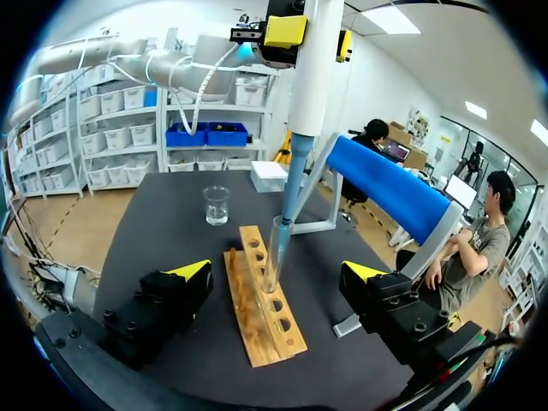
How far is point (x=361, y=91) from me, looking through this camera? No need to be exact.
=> Roughly 2.38 m from the viewpoint.
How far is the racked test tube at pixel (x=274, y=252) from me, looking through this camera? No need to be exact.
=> Roughly 0.18 m from the viewpoint.
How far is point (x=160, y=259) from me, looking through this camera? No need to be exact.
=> Roughly 0.31 m from the viewpoint.
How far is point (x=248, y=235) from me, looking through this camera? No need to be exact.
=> Roughly 0.32 m from the viewpoint.
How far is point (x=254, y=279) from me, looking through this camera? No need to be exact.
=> Roughly 0.24 m from the viewpoint.
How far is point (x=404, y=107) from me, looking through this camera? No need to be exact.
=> Roughly 2.77 m from the viewpoint.
